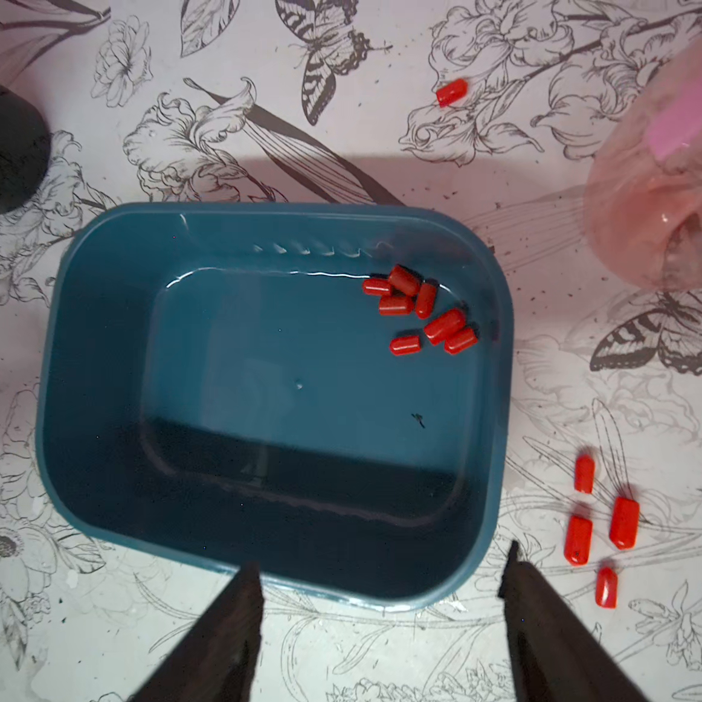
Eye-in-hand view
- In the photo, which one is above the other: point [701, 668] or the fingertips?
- the fingertips
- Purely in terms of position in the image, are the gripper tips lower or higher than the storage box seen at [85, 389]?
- lower
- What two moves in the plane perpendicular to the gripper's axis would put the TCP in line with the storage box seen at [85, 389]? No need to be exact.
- left: 18 cm, then down: 4 cm
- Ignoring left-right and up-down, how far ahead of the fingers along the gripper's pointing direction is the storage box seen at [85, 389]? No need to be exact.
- 15 cm
